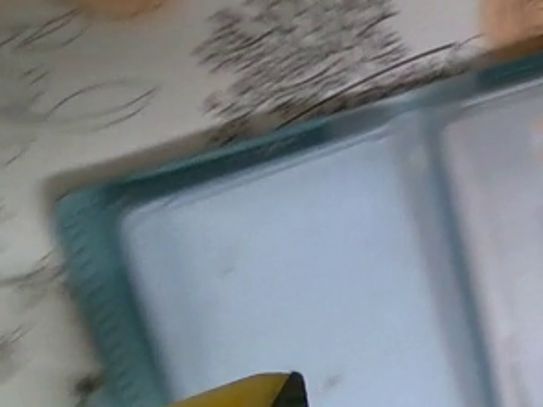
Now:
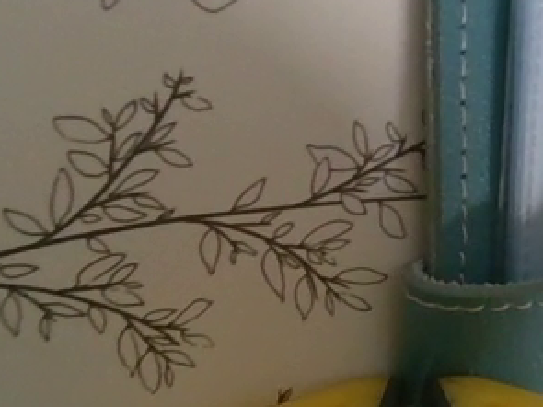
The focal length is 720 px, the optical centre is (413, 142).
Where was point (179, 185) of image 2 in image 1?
out of view
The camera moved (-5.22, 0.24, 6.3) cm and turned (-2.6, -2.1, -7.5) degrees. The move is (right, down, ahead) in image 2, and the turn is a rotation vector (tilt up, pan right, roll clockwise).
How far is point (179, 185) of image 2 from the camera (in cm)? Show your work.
Same point in image 1: out of view, so can't triangulate
Estimated depth ≈ 7.8 cm
